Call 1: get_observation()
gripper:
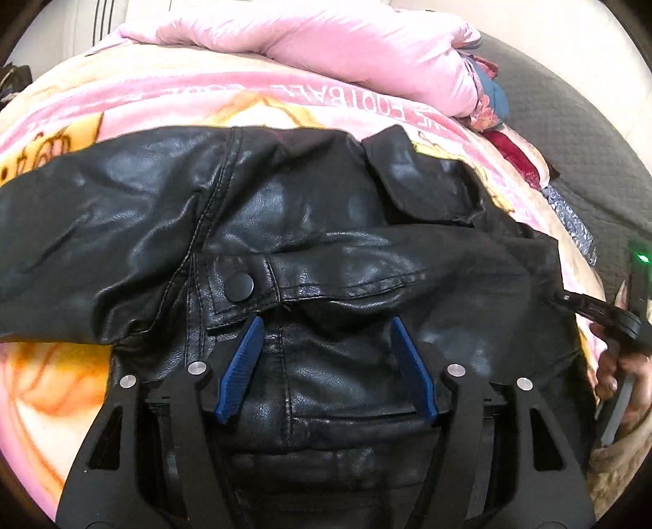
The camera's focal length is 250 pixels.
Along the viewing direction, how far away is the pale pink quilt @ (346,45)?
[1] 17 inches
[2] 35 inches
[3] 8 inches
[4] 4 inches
1
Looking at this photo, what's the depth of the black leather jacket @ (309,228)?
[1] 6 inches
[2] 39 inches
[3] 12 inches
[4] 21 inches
1
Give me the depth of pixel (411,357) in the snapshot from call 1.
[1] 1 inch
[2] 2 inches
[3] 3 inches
3
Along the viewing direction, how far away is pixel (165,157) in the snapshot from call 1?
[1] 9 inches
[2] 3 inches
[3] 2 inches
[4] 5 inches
4
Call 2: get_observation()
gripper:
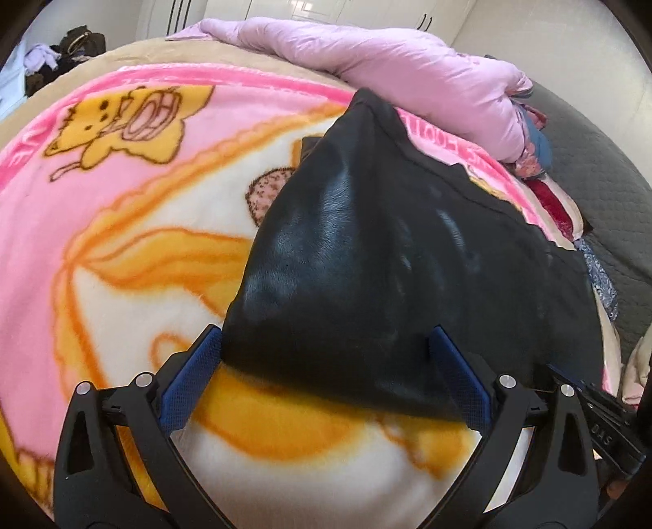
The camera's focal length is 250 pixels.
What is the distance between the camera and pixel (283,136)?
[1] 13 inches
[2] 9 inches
2
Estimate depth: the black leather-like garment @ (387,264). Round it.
5 inches
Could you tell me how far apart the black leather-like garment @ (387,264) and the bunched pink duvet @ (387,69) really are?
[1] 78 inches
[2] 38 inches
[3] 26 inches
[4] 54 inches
3
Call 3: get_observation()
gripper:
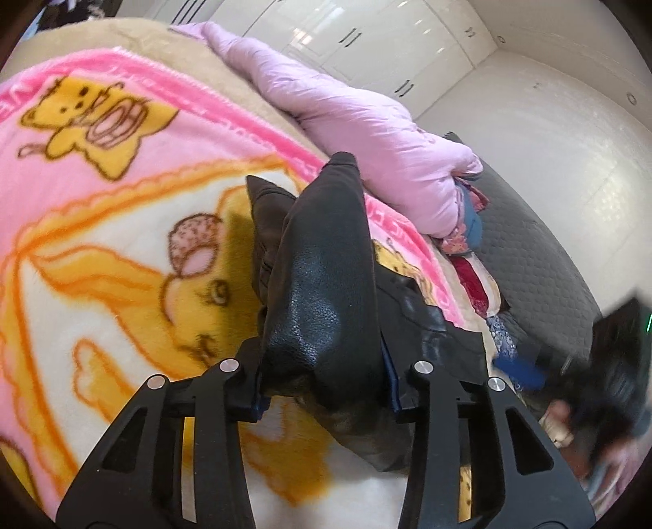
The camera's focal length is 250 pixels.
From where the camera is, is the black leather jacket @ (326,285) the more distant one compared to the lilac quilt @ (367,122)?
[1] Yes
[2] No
2
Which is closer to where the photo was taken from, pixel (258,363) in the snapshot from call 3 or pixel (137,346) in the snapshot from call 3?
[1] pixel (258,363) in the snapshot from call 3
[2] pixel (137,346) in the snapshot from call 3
1
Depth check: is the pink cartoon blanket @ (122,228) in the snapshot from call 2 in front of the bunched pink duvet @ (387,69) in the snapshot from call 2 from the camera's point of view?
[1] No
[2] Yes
2
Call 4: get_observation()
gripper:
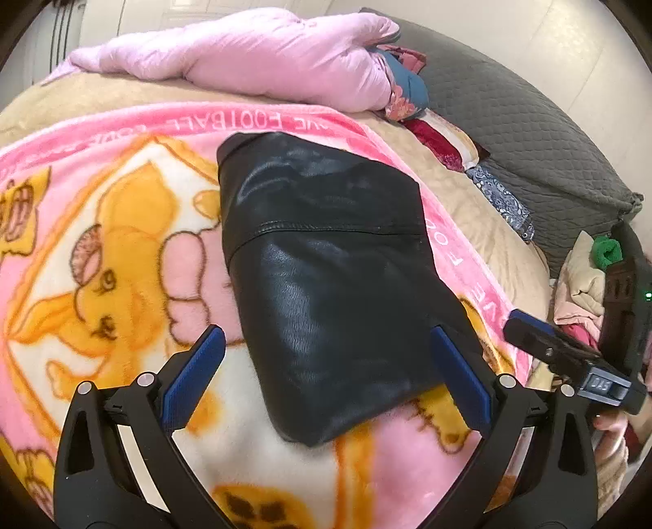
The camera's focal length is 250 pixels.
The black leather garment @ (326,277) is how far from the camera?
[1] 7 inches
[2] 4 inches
1
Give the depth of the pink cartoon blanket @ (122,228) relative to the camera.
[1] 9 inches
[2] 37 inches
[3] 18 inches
1
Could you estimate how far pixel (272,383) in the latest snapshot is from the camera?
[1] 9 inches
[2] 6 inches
2
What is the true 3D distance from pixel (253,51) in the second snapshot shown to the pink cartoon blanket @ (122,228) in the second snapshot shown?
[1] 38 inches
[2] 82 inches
1
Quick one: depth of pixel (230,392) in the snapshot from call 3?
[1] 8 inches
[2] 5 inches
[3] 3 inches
3
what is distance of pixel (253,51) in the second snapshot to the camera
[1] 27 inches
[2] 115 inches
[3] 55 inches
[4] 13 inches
1
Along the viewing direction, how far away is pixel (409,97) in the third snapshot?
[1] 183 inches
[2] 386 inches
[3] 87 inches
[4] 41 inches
3
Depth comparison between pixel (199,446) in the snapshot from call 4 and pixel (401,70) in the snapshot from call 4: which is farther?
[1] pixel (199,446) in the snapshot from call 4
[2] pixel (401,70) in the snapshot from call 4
2
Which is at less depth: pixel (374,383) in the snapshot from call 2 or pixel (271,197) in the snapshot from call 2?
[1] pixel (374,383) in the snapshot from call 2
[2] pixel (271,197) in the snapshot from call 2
1
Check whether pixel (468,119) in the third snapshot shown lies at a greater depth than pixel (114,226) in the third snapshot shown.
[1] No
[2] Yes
2
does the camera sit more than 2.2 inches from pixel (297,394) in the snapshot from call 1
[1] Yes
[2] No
1
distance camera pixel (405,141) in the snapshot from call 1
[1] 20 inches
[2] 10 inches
2
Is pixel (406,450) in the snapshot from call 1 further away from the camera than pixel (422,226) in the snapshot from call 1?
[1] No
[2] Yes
1
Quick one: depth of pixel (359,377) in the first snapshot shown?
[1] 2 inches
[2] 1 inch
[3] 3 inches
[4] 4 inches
4
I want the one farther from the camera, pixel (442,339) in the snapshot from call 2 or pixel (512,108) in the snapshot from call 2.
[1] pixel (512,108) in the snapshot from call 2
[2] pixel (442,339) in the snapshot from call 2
1
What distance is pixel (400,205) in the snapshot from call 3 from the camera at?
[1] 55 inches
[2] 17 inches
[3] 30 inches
3
